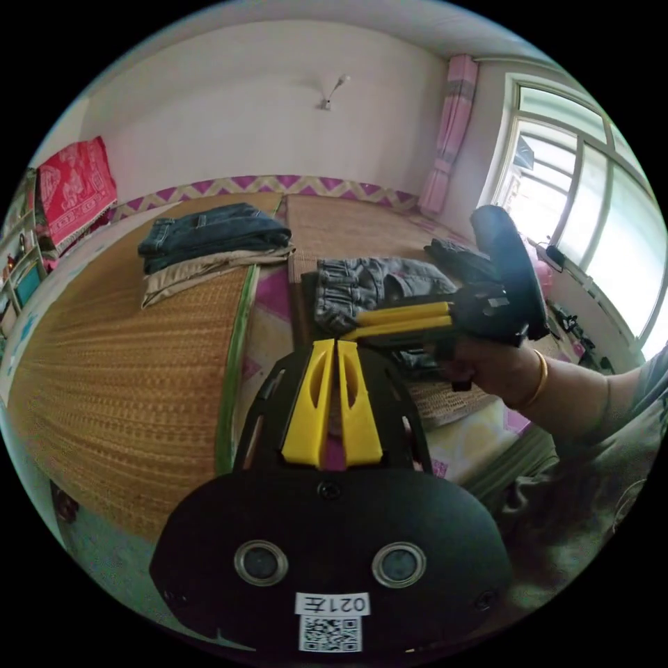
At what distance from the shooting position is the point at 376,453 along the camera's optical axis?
0.06m

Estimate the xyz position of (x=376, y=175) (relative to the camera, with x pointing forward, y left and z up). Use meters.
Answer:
(1.729, -0.446, 1.854)

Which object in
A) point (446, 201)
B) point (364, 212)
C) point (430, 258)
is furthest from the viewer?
point (446, 201)

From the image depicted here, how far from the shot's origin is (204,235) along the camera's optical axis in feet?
1.26

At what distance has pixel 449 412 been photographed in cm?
28.2

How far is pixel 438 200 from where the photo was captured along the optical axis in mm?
1672

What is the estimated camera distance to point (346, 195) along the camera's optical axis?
1.84 m

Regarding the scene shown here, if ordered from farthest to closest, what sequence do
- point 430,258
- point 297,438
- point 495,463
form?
point 430,258 → point 495,463 → point 297,438

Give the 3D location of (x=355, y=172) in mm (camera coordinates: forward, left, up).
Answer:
(1671, -204, 1829)

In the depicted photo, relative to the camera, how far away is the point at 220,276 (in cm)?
42.2

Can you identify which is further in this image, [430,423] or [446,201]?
[446,201]

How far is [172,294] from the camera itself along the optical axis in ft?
1.15

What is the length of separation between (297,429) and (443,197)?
2.54 m

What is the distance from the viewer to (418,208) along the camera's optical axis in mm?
2010

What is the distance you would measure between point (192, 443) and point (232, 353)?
0.488 feet

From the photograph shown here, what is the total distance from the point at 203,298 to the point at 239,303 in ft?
0.30

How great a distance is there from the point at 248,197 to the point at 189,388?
72.37 inches

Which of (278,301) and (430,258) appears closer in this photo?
(278,301)

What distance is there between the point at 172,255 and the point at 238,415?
418 mm

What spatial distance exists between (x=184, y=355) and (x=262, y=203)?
1.38m

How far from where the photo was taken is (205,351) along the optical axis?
0.906 ft

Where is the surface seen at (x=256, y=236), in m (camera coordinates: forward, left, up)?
(0.454, 0.214, 0.277)

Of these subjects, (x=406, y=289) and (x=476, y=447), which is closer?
(x=476, y=447)
